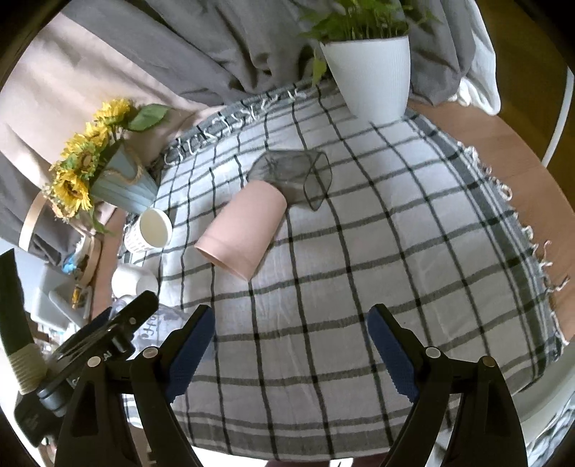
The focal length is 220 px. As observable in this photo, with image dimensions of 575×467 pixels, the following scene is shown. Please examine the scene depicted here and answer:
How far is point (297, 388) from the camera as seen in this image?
18.6 cm

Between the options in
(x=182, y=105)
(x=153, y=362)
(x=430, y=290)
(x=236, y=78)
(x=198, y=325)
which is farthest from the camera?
(x=182, y=105)

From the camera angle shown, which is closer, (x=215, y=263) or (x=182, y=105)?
(x=215, y=263)

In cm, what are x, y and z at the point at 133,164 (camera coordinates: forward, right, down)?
(36.7, -34.2, -17.9)

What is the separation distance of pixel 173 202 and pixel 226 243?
0.905 ft

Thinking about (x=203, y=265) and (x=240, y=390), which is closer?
(x=240, y=390)

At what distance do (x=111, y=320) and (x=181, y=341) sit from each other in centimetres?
7.7

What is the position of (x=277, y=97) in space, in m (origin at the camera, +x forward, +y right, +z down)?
(0.402, -0.028, -0.323)

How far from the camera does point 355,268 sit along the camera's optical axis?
0.222 meters

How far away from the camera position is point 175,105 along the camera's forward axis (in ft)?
1.335

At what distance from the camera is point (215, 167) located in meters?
0.398

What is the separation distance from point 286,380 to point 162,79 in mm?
629

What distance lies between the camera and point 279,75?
35.3 centimetres

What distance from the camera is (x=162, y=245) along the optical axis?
0.339m

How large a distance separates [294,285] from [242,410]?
15.6 centimetres

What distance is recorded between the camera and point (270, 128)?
39.6 cm

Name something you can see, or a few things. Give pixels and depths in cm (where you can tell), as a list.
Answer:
- grey clear cup [293,176]
- cloth [395,251]: 21.3 cm

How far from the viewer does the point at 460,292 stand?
16.9 centimetres
